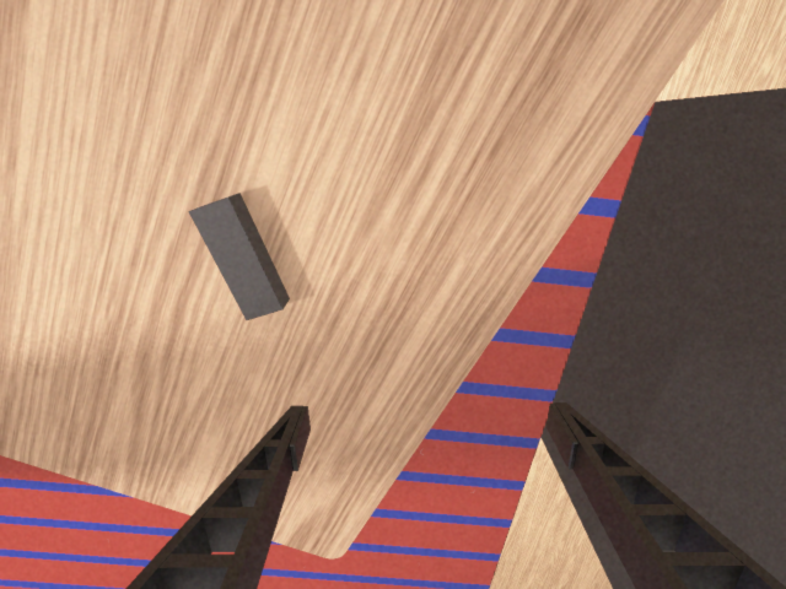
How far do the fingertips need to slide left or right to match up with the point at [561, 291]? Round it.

3 inches right.

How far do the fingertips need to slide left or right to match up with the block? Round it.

4 inches left.

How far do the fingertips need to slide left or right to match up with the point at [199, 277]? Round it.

5 inches left.

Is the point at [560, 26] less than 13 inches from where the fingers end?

Yes.

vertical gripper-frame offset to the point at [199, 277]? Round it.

1 inch up.

